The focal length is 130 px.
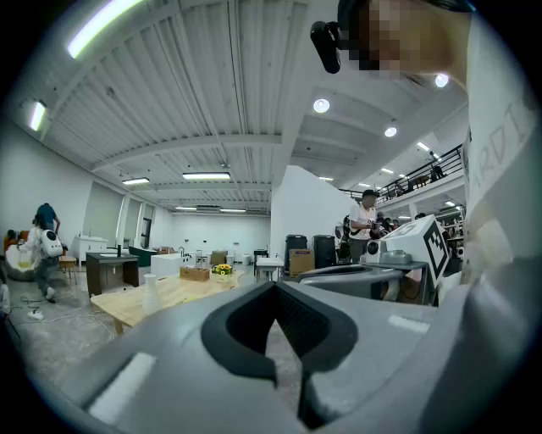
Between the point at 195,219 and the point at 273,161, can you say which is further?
the point at 195,219

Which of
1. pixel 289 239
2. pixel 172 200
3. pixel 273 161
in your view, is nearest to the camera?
pixel 273 161

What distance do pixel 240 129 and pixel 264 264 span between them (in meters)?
2.294

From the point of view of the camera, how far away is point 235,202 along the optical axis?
5.087 m

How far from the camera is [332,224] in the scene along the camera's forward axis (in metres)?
4.126

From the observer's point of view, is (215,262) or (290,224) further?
(215,262)

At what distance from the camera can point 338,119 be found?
162.22 inches

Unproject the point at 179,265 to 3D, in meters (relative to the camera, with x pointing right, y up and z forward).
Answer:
(-2.686, -1.381, 3.069)

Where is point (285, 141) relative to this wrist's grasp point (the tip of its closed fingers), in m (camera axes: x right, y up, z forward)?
(0.204, 1.275, 1.765)

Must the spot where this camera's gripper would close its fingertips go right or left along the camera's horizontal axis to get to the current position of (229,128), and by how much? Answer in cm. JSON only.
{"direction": "left", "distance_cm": 70.8}

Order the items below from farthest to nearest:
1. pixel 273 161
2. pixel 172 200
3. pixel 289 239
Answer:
pixel 172 200
pixel 289 239
pixel 273 161

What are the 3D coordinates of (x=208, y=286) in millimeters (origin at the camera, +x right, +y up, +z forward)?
(-552, -592, 962)

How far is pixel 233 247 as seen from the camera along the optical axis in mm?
5443

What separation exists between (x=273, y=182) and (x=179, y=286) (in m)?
3.154

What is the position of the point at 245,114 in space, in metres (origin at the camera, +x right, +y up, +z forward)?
(-0.400, 1.514, 1.541)

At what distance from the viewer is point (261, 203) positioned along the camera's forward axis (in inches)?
200.05

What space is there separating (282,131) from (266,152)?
2.295ft

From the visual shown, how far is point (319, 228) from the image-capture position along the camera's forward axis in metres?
3.978

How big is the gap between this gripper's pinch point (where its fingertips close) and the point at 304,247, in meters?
3.368

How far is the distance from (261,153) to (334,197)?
3215 mm

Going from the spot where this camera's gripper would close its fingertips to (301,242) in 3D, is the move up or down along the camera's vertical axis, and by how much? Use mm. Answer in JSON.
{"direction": "down", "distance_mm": 593}

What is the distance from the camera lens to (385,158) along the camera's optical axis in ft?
16.332

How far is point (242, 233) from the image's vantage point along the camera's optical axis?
5531 millimetres

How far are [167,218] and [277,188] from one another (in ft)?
17.944

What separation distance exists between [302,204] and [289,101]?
3.085 metres

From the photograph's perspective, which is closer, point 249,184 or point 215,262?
point 249,184

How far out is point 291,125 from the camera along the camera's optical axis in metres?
1.525
